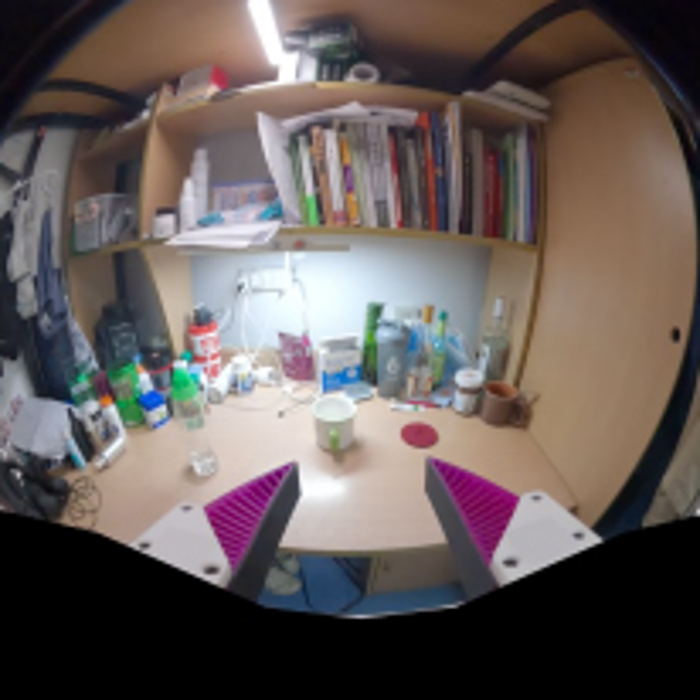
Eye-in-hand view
Check the photo: how much farther is the surface at (x=508, y=202) than the surface at (x=287, y=103) (centimetres)? Answer: ~8 cm
Check the photo: how much farther is the surface at (x=134, y=351) than the wooden counter at (x=361, y=487) (centimetres)? Answer: ~22 cm
Check the photo: how much farther is the surface at (x=423, y=331) than the surface at (x=572, y=171) (centimetres)? Answer: ~40 cm
depth of the surface at (x=219, y=246)
[centimetres] Answer: ~50 cm
